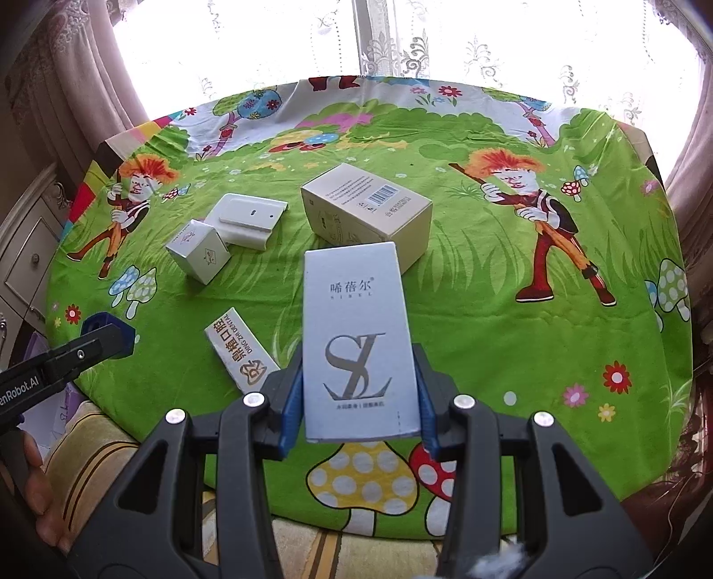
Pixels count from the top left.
Operator: depth from camera for the point at x=187, y=160
[inches] Use a full sentence.
Robot: The point at x=187, y=160 has a depth from the camera of 16.5in.
Operator: How far is the point at x=281, y=497 from where the picture was taken in inches? Use a full sentence.
Robot: The camera depth at the point at x=281, y=497 is 4.8in.
Operator: please estimate depth for the point at x=471, y=73
[inches] Use a full sentence.
Robot: From the look of it, the point at x=471, y=73 is 16.0in from the camera.
Operator: hey which is further back, the point at x=435, y=424 or the point at x=172, y=197
Use a full sentence.
Robot: Between the point at x=435, y=424 and the point at x=172, y=197, the more distant from the lens is the point at x=172, y=197.
Operator: Guess how far the point at x=202, y=434 is from the lens. [inches] Use a full sentence.
Robot: The z-distance from the camera to the point at x=202, y=434 is 2.4in.
Operator: I'd like the distance from the camera to the point at x=237, y=131. [inches] Use a full sentence.
Robot: Seen from the camera, the point at x=237, y=131 lies at a depth of 17.9in.
